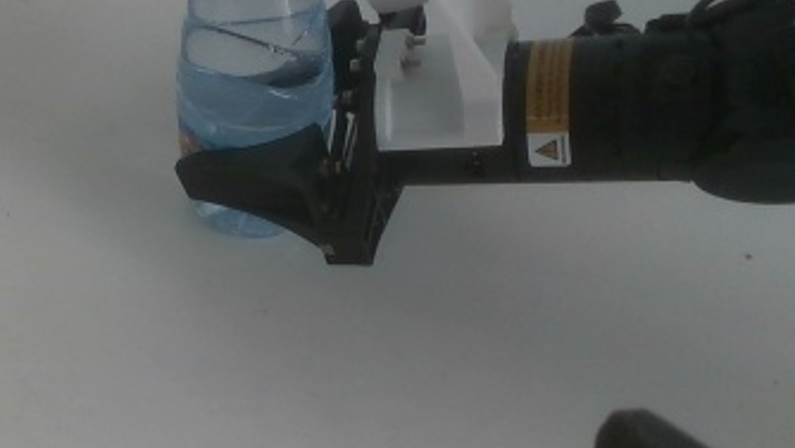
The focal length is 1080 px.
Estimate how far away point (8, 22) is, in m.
0.607
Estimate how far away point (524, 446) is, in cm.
42.0
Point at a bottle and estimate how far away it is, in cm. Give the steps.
Location: (253, 67)
Edge pixels: (186, 14), (324, 14)
Apparent span = 324 − 186 = 138 px
Actual span ≈ 5.3 cm
Depth = focal length × actual span ÷ apparent span = 1080 × 5.3 ÷ 138 = 41.5 cm
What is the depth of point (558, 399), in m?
0.436
